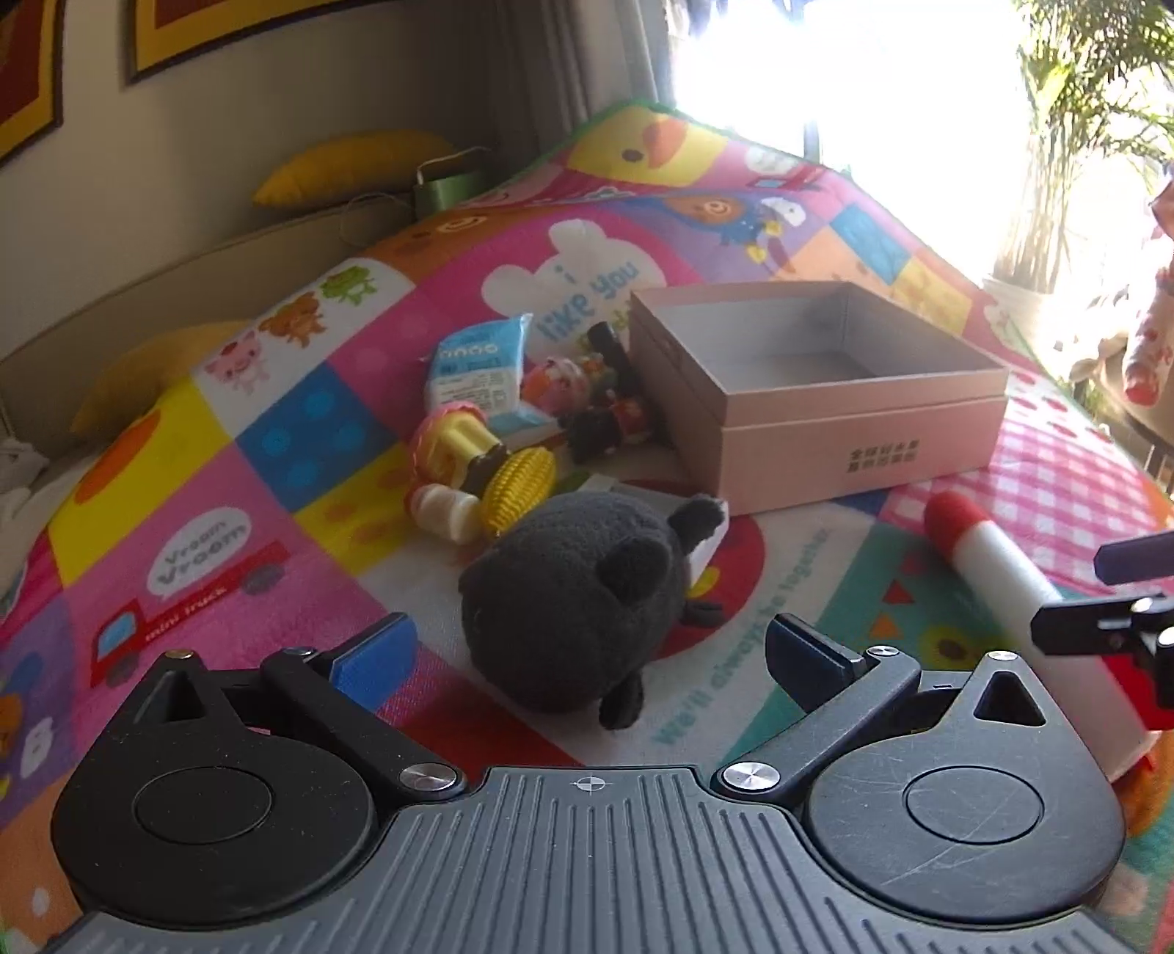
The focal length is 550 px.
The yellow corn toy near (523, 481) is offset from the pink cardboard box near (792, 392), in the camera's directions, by 12.6 centimetres left, 4.1 centimetres down and 4.2 centimetres forward.
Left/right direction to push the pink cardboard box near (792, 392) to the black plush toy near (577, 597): left.
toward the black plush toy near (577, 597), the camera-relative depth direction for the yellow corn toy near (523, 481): closer
